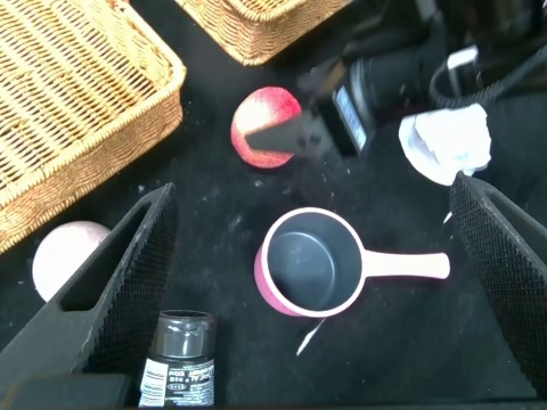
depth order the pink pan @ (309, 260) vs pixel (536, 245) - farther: pink pan @ (309, 260)
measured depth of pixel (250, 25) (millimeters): 359
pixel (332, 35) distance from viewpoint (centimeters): 45.1
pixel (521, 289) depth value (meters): 0.086
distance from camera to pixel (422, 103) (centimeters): 22.6
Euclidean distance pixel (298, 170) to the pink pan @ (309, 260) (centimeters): 9.4
